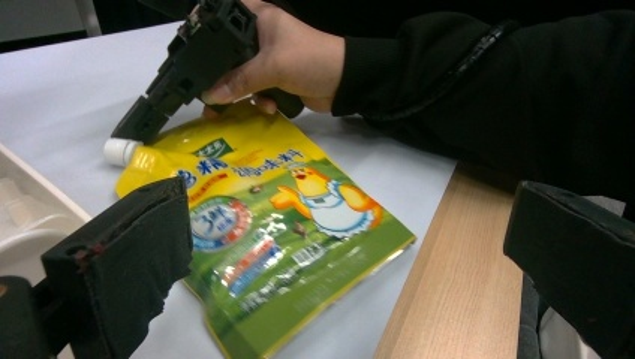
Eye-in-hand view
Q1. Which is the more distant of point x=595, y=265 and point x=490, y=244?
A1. point x=490, y=244

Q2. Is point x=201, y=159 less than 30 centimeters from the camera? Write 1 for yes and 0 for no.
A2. 1

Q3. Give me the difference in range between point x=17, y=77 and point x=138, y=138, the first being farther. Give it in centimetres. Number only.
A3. 8.9

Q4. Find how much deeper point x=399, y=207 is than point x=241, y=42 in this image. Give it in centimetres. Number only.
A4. 3.7

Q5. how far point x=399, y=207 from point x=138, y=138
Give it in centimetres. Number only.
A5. 20.8

